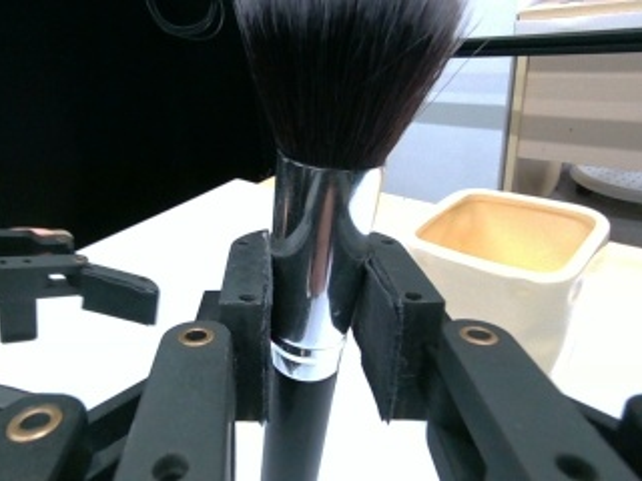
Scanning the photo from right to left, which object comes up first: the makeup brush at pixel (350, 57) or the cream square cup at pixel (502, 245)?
the cream square cup
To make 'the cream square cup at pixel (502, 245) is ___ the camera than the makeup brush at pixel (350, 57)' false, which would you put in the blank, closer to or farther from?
closer to
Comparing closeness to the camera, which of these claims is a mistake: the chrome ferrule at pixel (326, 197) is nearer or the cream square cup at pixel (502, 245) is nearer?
the cream square cup is nearer
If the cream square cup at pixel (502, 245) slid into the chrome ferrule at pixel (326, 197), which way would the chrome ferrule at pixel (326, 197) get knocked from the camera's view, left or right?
left
